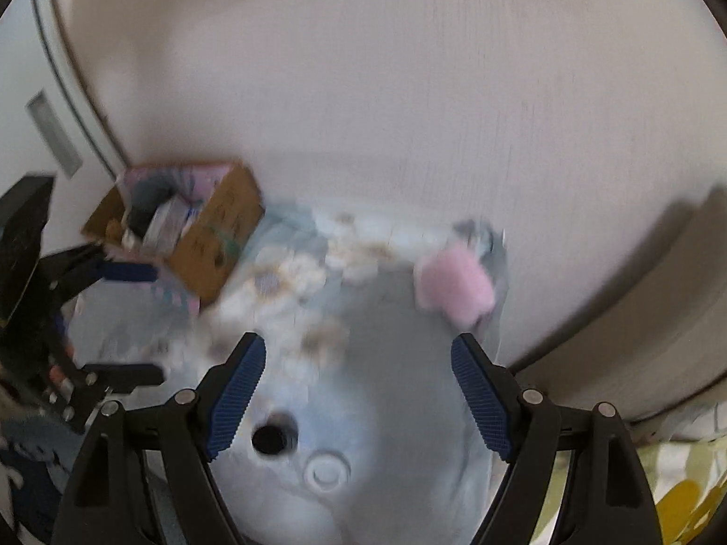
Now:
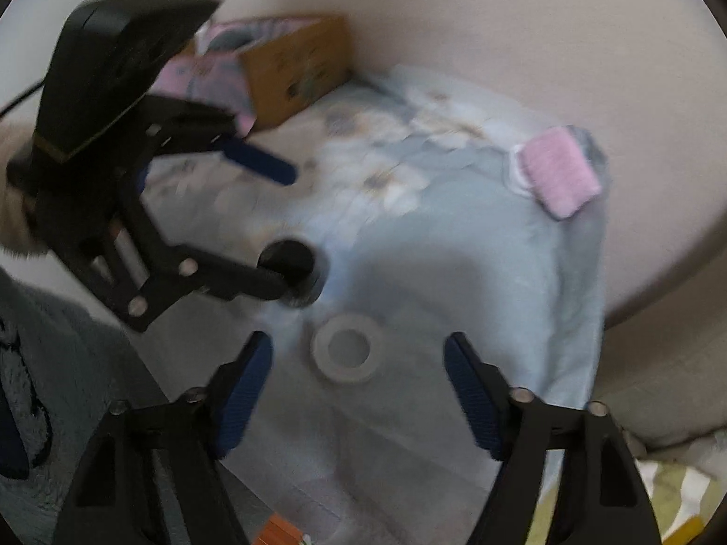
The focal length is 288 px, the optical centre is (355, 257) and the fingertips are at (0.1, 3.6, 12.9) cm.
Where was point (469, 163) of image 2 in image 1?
[382, 295]
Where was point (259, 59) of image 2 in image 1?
[182, 258]
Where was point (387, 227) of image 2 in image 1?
[328, 384]
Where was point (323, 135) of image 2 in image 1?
[257, 299]
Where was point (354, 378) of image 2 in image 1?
[336, 491]
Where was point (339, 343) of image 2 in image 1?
[320, 473]
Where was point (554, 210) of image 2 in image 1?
[459, 327]
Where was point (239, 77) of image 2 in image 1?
[173, 278]
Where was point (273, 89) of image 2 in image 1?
[204, 271]
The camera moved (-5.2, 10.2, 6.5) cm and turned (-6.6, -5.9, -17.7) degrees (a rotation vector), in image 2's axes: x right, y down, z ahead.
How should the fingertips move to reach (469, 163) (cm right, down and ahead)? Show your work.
Same point in image 1: (382, 295)
Lens distortion: too large to triangulate
Depth by eye ≈ 23.8 cm
Right of the camera ≈ 10.3 cm
Down from the camera ≈ -8.6 cm
From the fingertips = (right, down, depth) - fingertips = (10.3, -8.6, 23.8) - (0.1, 3.6, 12.9) = (10.2, -12.2, 10.9) cm
Between the fingers? no
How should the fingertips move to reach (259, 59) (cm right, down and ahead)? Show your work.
Same point in image 1: (182, 258)
Lens distortion: too large to triangulate
Depth by eye ≈ 21.6 cm
Right of the camera ≈ -9.2 cm
Down from the camera ≈ -19.0 cm
From the fingertips = (right, down, depth) - fingertips = (-9.2, -19.0, 21.6) - (0.1, 3.6, 12.9) = (-9.3, -22.6, 8.7) cm
Between the fingers? no
